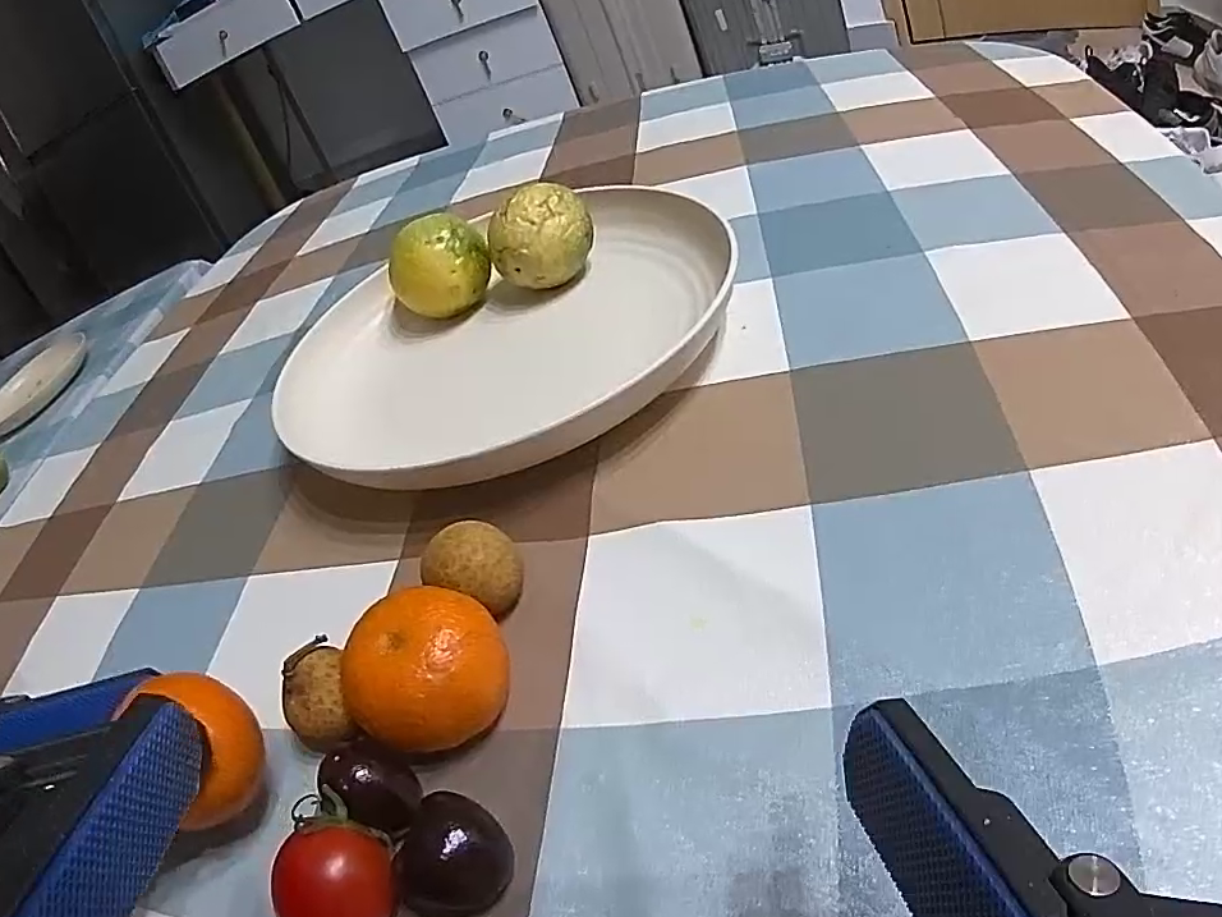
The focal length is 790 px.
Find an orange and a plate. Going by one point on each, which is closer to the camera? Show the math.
Orange: pixel (425, 659), depth ≈ 18.5 cm
Plate: pixel (390, 399), depth ≈ 33.5 cm
Compare the depths: 18.5 < 33.5
Closer: orange
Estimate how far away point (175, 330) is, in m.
0.557
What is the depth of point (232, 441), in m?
0.371
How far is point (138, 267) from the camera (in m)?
2.301
